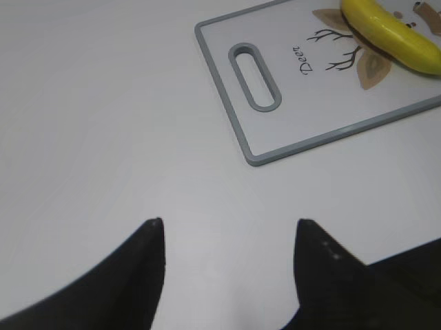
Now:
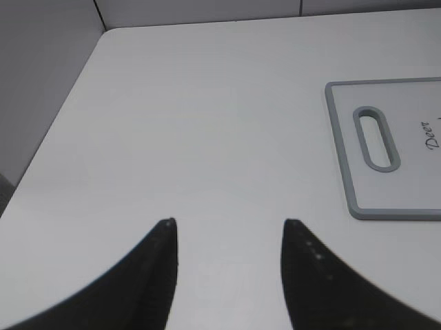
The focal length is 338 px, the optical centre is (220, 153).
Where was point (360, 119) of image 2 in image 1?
[236, 59]
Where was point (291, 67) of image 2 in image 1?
[152, 13]
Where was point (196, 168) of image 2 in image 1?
[78, 163]
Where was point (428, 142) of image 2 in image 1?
[302, 68]
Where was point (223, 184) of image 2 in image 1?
[114, 172]
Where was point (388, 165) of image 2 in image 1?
[272, 102]
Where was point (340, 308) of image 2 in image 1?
on the gripper
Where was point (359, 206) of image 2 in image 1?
[253, 154]
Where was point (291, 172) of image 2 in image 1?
[182, 136]
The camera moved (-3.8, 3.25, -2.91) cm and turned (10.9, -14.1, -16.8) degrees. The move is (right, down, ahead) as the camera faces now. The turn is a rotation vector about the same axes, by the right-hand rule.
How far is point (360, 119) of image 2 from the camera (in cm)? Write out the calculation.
In image 1: (236, 59)
Lens distortion: small
Corrected for the turn = (236, 59) rotated by (-10.9, 14.1, 16.8) degrees = (337, 143)
Shift in y = 143 - 119 = 24 px
Pixels from centre = 143 - 153 = -10 px
Depth = (focal length * move down - pixels from centre * move ahead) / shift = (338 * 3.25 - (-10) * (-2.91)) / 24 = (1098.5 - 29.1) / 24 = 1069.4 / 24 = 44.6 cm
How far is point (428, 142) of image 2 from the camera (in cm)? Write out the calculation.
In image 1: (302, 68)
Lens distortion: small
Corrected for the turn = (302, 68) rotated by (-10.9, 14.1, 16.8) degrees = (408, 170)
Shift in y = 170 - 142 = 28 px
Pixels from centre = 170 - 153 = 17 px
Depth = (focal length * move down - pixels from centre * move ahead) / shift = (338 * 3.25 - 17 * (-2.91)) / 28 = (1098.5 - (-49.47)) / 28 = 1147.97 / 28 = 41.0 cm
